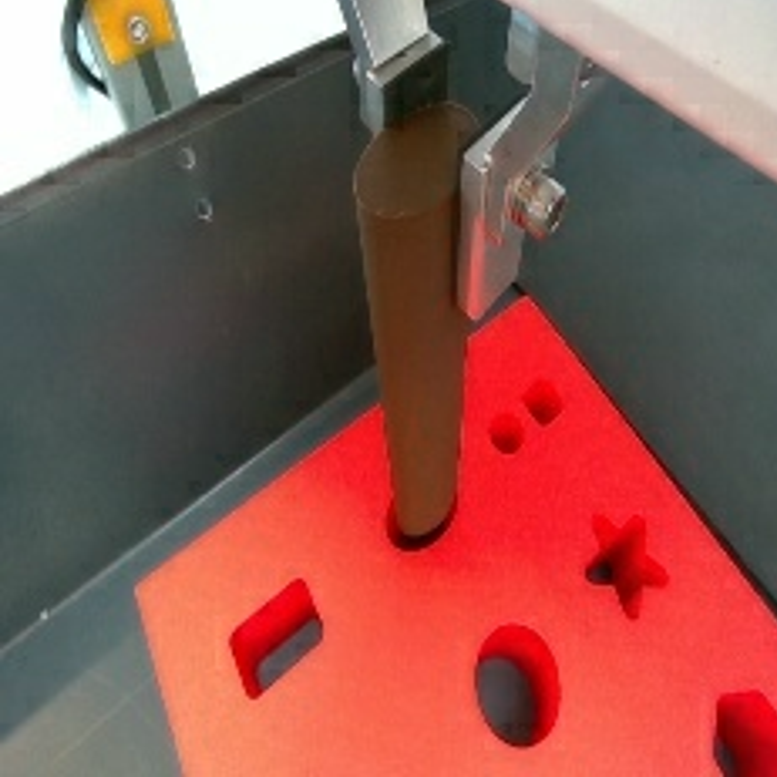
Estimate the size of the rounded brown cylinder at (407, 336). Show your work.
Real size ≈ 14.6 cm
Edges: (399, 526), (418, 112)
Size in the image = sqrt((418 - 399)^2 + (526 - 112)^2) = 414 px
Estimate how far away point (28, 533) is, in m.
0.25
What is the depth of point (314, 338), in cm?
30.6
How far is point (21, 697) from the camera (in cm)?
25.0
